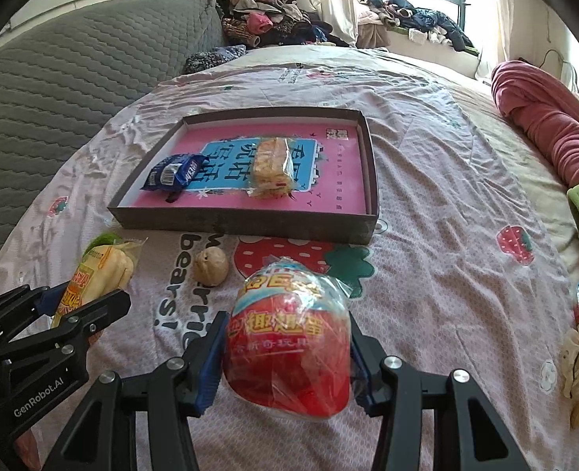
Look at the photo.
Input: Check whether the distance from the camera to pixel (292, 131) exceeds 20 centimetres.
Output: Yep
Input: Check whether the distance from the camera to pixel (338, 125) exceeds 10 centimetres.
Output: Yep
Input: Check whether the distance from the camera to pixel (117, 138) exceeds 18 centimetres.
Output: Yep
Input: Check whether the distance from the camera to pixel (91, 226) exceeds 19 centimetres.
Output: Yep
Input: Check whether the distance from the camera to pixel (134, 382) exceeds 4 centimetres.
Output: Yep
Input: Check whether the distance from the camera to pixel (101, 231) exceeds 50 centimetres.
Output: Nope
